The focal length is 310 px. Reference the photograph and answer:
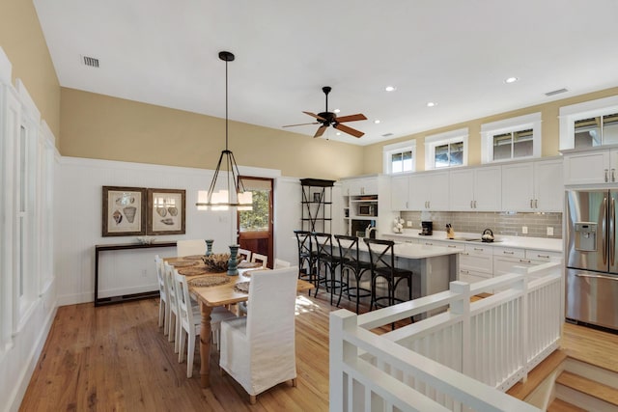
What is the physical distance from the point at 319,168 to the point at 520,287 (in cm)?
505

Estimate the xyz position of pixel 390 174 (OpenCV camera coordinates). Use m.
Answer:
(1.76, -0.69, 6.64)

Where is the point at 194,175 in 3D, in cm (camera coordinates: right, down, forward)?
(-197, -53, 532)

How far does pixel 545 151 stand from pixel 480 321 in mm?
3934

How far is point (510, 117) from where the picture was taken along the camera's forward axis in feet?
16.6

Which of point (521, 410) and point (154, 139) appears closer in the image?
point (521, 410)

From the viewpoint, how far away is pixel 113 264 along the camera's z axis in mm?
4629

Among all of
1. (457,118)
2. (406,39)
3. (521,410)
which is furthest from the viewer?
(457,118)

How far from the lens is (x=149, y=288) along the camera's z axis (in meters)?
4.91

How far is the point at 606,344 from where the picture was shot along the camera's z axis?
3.07 meters

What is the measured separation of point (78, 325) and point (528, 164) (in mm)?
6464

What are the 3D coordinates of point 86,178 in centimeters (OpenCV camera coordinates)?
(-322, -39, 446)

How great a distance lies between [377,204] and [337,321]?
5.49 metres

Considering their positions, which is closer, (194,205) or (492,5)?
(492,5)

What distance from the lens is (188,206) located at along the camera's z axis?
5281mm

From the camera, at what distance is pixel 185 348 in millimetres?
3129

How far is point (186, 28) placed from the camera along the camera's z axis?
2.85 m

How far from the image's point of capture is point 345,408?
1222 millimetres

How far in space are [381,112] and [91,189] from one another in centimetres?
465

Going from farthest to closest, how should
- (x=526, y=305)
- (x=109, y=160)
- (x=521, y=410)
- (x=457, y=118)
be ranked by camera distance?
(x=457, y=118)
(x=109, y=160)
(x=526, y=305)
(x=521, y=410)

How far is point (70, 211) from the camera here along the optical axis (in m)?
4.36

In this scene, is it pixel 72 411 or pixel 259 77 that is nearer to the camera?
pixel 72 411

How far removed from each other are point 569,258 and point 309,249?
346cm
